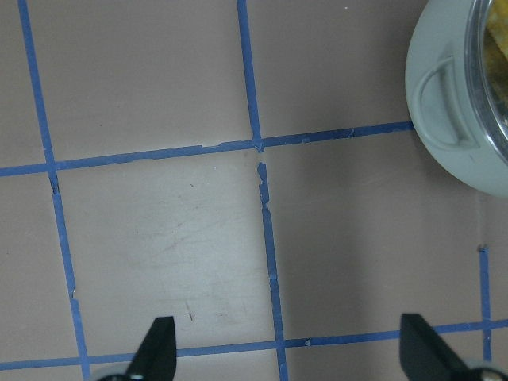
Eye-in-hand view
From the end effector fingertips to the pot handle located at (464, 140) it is 21.9cm.
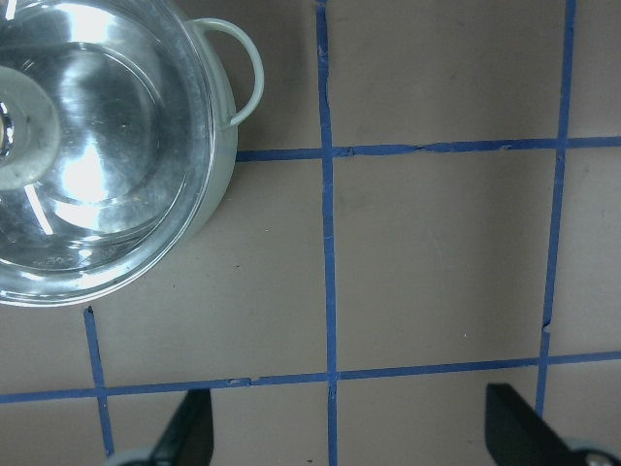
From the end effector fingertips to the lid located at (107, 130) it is 31.6cm.
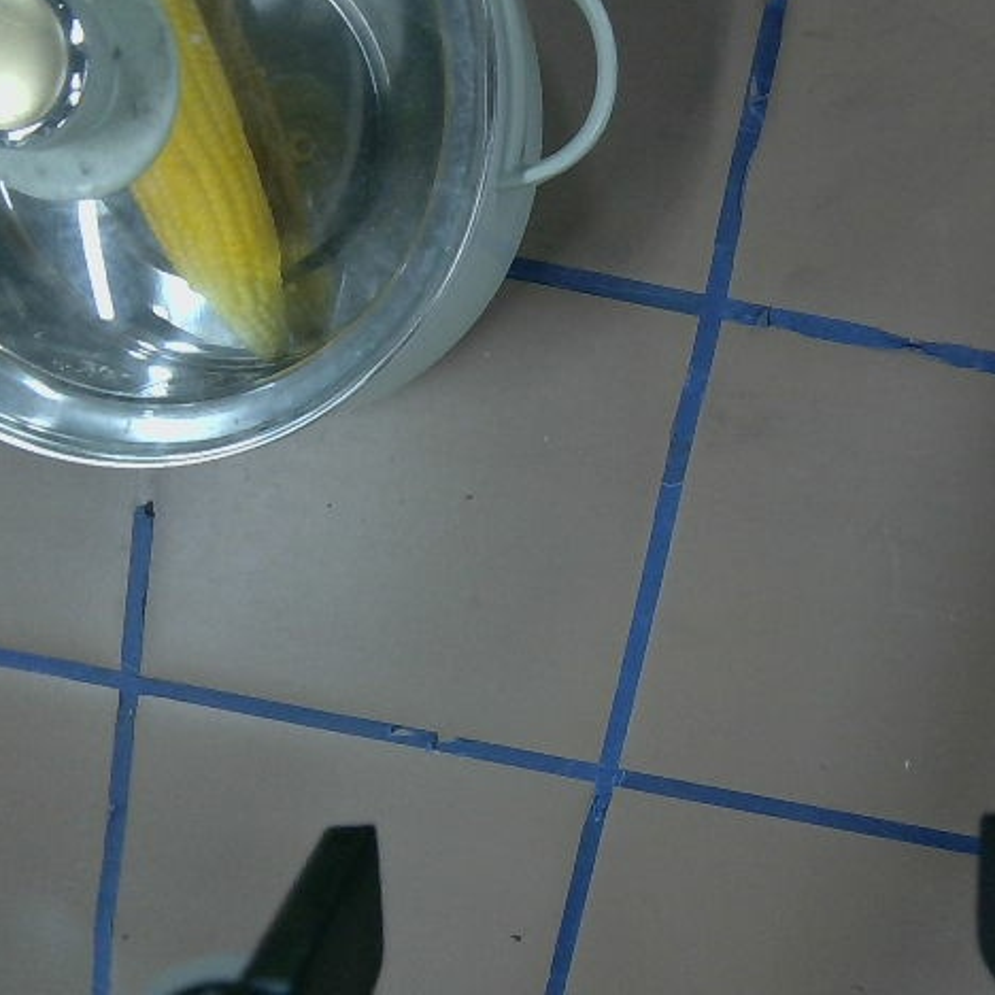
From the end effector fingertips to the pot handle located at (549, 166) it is 24.1cm.
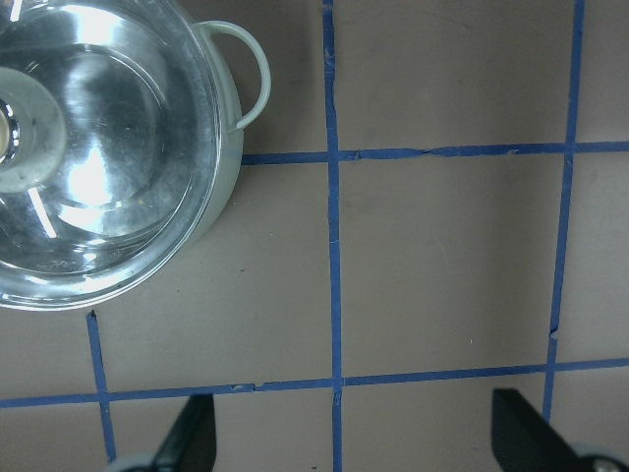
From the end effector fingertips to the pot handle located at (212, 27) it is 25.9cm.
